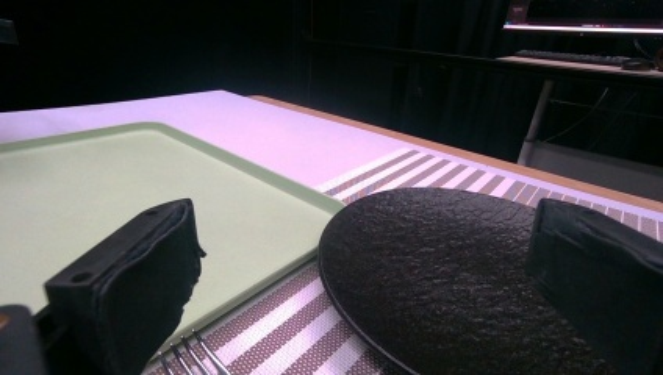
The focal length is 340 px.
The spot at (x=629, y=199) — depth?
15.6 in or so.
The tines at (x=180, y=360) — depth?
6.5 in or so.
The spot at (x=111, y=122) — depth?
20.2 in or so.
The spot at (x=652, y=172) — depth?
48.2 in or so.
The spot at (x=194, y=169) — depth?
14.5 in or so.
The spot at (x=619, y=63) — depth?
41.7 in or so.
